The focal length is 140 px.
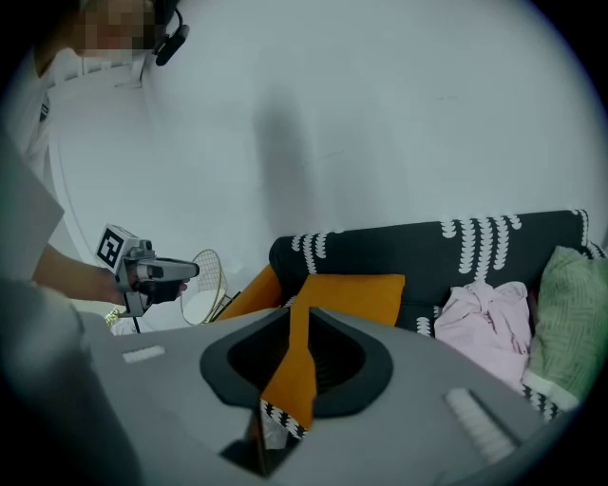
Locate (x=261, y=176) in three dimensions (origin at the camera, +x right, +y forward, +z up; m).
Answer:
(-0.200, 0.688, 0.330)

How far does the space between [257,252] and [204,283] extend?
75.3 cm

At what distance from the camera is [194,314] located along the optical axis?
0.97m

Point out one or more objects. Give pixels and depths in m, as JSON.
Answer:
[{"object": "pillow", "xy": [357, 290], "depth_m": 0.508}]

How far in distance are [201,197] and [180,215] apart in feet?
1.41

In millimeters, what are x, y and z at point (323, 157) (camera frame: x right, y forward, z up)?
(90, 516, 328)

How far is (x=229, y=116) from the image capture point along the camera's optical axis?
55.4cm

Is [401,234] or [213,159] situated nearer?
[401,234]

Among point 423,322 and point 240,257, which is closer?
point 423,322

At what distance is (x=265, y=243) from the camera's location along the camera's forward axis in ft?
3.05

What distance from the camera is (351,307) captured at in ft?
1.51

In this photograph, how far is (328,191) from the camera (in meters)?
0.59

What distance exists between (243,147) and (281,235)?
526 mm

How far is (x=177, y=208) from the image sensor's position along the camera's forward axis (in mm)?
1141

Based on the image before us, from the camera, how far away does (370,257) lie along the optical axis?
55.9cm

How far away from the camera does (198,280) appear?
1.24 m

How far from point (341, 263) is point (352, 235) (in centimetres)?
13.6

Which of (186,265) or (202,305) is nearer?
(186,265)
